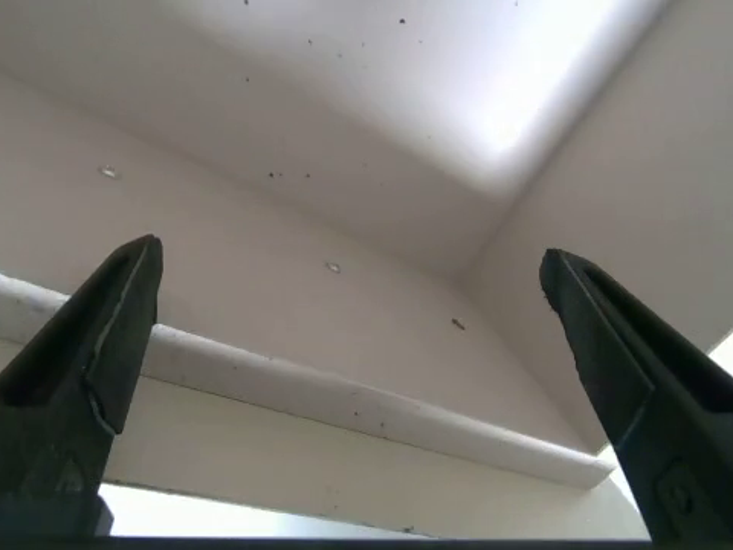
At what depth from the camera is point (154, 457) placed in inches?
4.44

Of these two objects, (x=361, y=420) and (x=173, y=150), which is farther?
(x=173, y=150)

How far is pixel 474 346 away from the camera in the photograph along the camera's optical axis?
241 millimetres

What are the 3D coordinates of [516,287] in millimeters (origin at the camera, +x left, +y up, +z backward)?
(-81, -7, -279)

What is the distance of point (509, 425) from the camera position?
0.639 ft

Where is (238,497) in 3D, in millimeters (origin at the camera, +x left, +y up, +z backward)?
(31, -54, -118)

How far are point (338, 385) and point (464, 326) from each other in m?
0.119

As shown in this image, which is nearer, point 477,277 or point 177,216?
point 177,216

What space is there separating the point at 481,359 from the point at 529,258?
0.244ft

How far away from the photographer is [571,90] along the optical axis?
275 mm

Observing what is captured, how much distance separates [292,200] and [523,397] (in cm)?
14.5

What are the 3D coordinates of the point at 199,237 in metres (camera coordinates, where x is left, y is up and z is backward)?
(0.061, 0.014, -0.176)

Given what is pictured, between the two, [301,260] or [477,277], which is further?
[477,277]

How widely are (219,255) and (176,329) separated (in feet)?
0.165

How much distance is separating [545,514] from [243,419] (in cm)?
12.3

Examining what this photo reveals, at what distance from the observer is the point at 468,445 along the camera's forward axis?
0.186 m

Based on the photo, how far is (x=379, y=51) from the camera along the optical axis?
23.1 cm

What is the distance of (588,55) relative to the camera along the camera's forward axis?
10.58 inches

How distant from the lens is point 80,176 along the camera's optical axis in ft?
0.533

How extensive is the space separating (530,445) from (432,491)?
0.053 metres

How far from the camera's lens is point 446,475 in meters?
0.175
